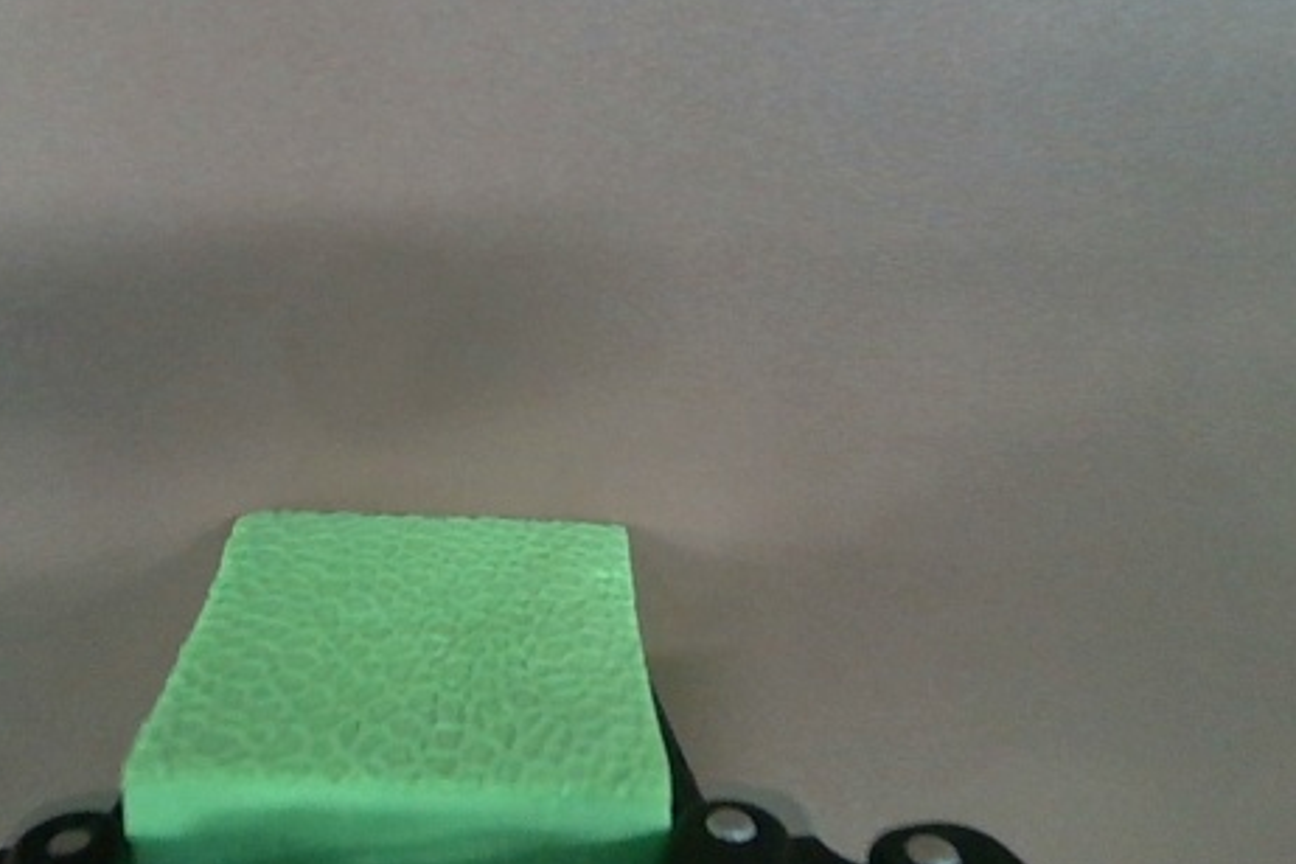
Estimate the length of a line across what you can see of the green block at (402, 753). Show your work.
Actual size ≈ 5.5 cm
Opposite edges: (133, 753), (663, 753)
Size in pixels = 663 − 133 = 530 px
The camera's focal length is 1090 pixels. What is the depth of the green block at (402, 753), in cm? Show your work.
Distance = focal length × actual size ÷ size in pixels = 1090 × 5.5 ÷ 530 = 11.3 cm
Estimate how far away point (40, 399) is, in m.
0.154
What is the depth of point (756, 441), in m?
0.157
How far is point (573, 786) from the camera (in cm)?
11.0
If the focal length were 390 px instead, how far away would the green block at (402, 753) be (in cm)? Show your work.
Distance = focal length × actual size ÷ size in pixels = 390 × 5.5 ÷ 530 = 4.0 cm
